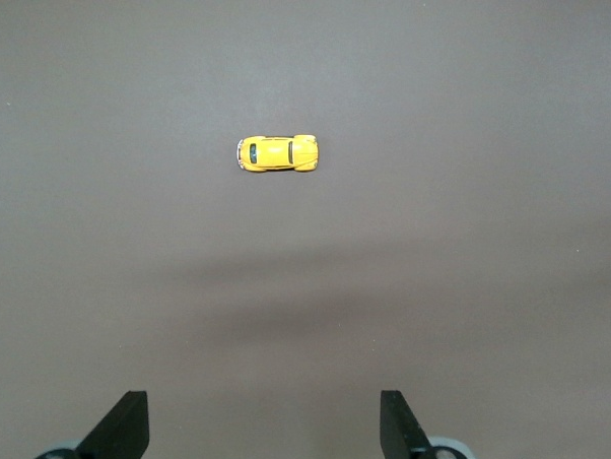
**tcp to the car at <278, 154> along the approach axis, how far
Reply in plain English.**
The along-axis distance from the fingertips to the car at <278, 154> works out to 37.0 centimeters.

